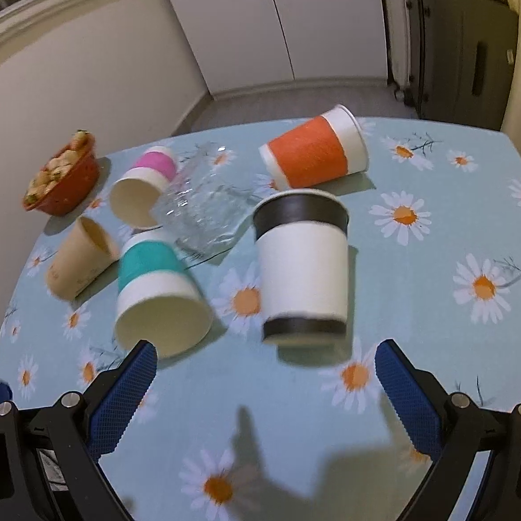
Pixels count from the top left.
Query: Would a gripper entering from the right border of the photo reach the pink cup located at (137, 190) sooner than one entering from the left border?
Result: no
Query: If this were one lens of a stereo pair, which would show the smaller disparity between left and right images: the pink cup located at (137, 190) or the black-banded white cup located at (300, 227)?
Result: the pink cup
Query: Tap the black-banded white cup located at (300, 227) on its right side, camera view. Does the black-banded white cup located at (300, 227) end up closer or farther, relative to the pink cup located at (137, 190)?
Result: closer
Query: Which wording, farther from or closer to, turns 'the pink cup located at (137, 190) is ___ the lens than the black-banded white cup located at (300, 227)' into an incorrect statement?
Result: closer to
